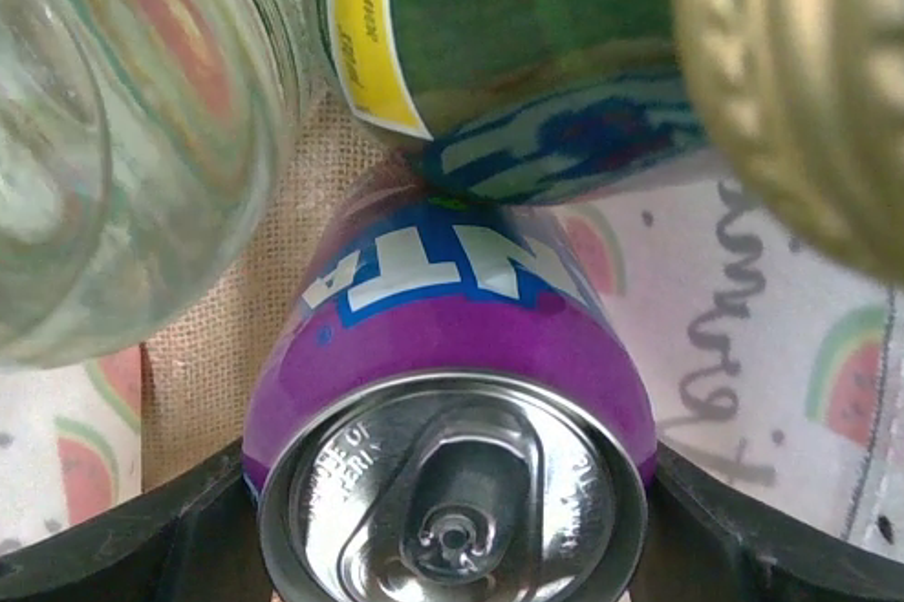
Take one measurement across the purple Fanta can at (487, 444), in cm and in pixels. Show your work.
Real size ≈ 5.7 cm
Endpoints: (262, 372), (642, 494)
Size in the image = √((642 − 262)² + (494 − 372)²) = 399 px
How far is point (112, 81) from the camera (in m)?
0.07
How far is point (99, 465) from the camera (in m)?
0.19
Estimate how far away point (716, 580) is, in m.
0.09
